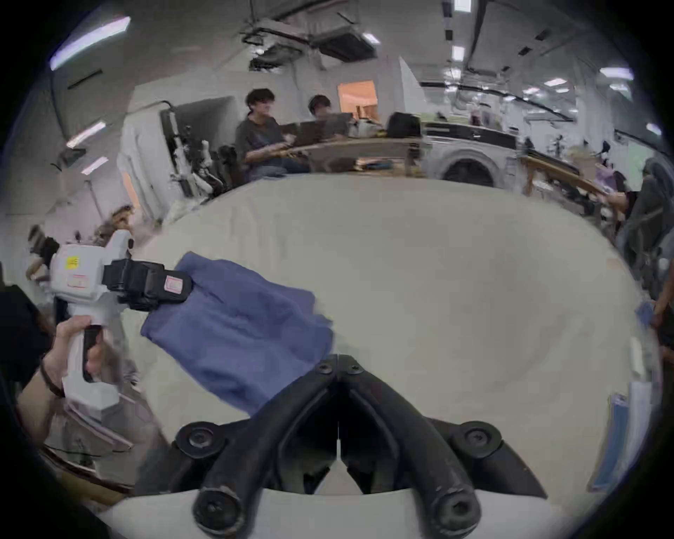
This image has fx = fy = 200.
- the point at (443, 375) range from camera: 6.8 inches
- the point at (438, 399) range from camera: 6.1 inches
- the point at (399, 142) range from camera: 36.4 inches
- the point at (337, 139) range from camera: 48.7 inches
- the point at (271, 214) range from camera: 23.9 inches
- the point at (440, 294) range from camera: 10.5 inches
